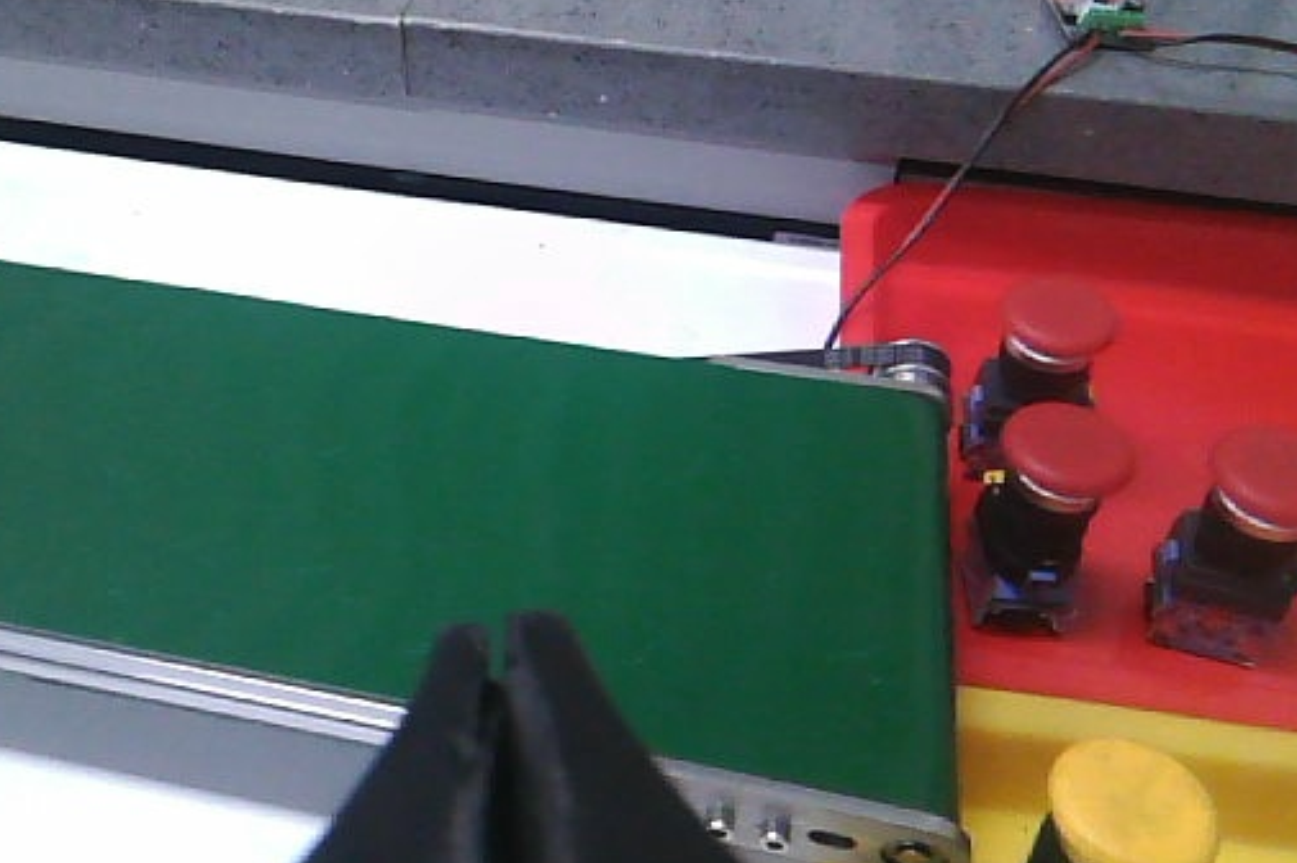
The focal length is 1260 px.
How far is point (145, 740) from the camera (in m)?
0.407
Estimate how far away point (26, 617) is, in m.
0.356
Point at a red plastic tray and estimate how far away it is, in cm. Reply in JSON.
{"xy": [1213, 288], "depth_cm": 54.0}
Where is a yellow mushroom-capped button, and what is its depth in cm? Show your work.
Position in the image: (1133, 815)
Endpoints: (1051, 816), (1216, 816)
Span in pixels = 1216 − 1051 = 165 px
Physical span ≈ 3.7 cm
Distance = focal length × physical span / span in pixels = 1260 × 3.7 / 165 = 28.3 cm
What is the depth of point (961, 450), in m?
0.475
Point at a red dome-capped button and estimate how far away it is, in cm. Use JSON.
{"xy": [1059, 448], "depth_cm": 38.5}
